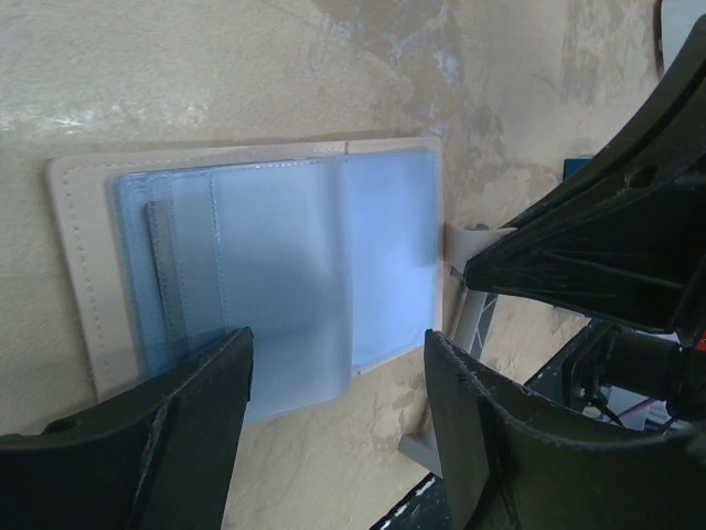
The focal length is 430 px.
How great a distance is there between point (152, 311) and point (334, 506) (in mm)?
144

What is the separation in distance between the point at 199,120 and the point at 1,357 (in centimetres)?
8.6

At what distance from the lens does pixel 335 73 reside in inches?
6.70

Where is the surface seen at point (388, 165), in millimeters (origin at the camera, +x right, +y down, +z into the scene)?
(13, -45, 189)

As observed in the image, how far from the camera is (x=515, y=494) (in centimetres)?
6.6

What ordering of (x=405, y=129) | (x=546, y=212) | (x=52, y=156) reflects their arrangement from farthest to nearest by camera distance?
(x=405, y=129) → (x=546, y=212) → (x=52, y=156)

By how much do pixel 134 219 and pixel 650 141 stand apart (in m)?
0.172

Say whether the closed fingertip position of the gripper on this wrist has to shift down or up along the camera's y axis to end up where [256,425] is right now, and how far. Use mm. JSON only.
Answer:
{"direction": "down", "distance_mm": 39}

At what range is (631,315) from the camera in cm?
16.8

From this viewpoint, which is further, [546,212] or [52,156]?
[546,212]

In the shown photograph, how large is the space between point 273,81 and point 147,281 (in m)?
0.081

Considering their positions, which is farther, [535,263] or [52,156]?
[535,263]

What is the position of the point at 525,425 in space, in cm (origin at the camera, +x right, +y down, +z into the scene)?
(2.7, 2.6, 7.1)

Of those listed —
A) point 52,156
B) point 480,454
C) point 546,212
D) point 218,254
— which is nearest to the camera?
point 480,454

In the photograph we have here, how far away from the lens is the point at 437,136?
0.723 feet

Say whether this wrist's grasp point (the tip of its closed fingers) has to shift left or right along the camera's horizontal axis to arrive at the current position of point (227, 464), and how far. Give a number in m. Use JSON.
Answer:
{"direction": "left", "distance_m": 0.029}

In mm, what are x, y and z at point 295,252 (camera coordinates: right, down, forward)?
(-24, -6, 159)

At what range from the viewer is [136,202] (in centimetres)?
12.4

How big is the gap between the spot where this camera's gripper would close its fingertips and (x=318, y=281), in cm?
2.9

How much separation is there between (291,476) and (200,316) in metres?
0.095

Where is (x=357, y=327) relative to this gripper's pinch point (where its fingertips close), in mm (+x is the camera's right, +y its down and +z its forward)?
(7, 2, 44)

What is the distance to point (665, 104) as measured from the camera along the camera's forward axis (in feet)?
0.471

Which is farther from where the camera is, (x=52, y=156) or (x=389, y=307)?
(x=389, y=307)

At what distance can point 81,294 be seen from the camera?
12.2 centimetres

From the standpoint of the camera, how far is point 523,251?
17.3 centimetres

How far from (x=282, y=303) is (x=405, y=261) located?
0.070 m

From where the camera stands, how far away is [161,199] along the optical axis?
128 millimetres
